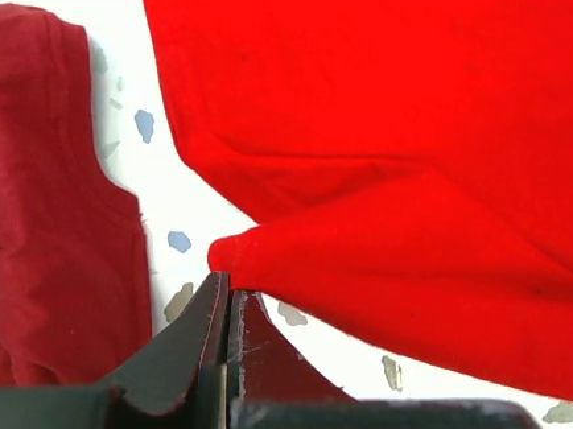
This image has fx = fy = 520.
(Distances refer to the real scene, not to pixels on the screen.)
[INFO] distance between the point at 482,295 and the point at 288,184: 4.5 in
[INFO] distance between the point at 4,60 and the point at 316,123: 6.4 in
[INFO] distance between the point at 24,223 and the point at 276,70: 6.1 in
[INFO] the point at 482,295 distance from lens: 10.3 in
[INFO] the point at 4,60 z-depth: 9.5 in
[INFO] camera depth of the point at 316,123: 11.2 in
[INFO] nearer of the point at 514,232 and the point at 24,223: the point at 24,223
